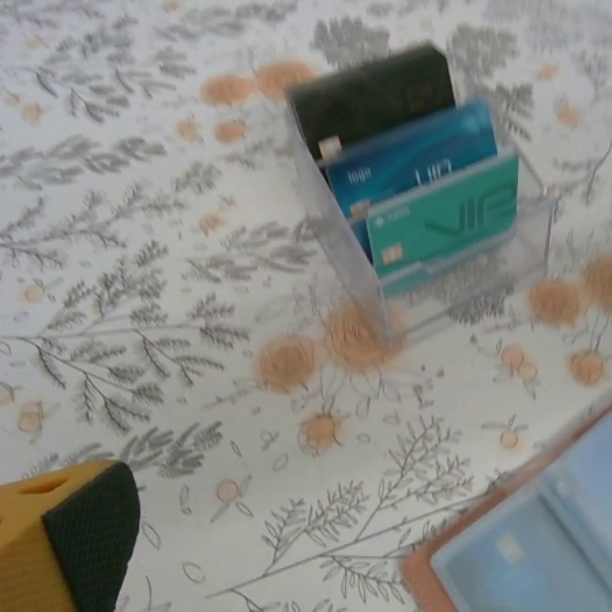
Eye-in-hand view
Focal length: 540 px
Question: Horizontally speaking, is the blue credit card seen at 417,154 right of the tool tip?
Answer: yes

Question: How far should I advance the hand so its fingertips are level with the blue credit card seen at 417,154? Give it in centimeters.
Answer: 20 centimeters

